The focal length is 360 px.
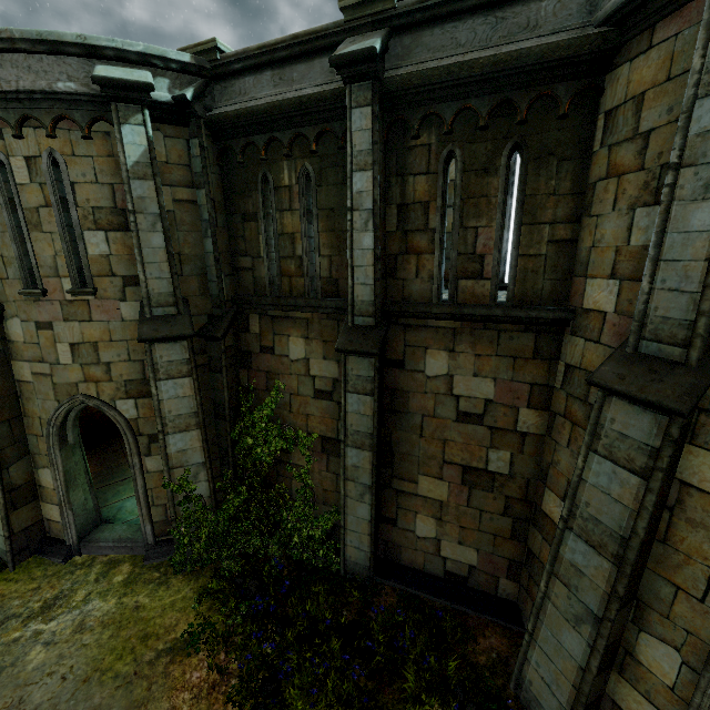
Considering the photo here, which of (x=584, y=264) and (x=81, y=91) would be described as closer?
(x=584, y=264)

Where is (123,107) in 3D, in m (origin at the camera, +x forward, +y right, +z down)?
(6.31, -4.11, -4.41)

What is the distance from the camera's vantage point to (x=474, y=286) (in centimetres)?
617

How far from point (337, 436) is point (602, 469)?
4878 millimetres

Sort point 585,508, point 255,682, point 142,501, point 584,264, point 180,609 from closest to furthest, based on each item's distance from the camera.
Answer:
1. point 585,508
2. point 584,264
3. point 255,682
4. point 180,609
5. point 142,501

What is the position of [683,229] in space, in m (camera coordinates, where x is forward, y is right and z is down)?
(3.67, 3.40, -1.30)

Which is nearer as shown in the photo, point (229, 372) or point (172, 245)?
point (172, 245)

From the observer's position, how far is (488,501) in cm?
675

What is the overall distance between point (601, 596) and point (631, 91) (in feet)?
20.6

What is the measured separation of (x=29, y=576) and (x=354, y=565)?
24.3 ft

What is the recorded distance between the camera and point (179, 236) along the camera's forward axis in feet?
24.3

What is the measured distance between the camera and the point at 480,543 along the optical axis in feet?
22.8

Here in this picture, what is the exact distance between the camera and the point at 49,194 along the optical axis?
6.64m

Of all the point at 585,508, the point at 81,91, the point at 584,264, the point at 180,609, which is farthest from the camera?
the point at 180,609

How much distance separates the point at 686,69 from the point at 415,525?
311 inches

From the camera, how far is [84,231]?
691 cm

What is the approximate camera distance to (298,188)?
6.91 metres

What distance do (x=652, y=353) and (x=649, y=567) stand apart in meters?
2.75

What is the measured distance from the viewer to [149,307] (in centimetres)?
724

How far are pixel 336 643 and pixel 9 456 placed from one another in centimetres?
813

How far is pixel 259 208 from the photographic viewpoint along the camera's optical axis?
24.3 ft

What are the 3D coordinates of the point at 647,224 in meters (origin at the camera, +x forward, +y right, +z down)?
(4.28, 3.52, -1.57)

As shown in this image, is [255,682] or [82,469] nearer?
[255,682]
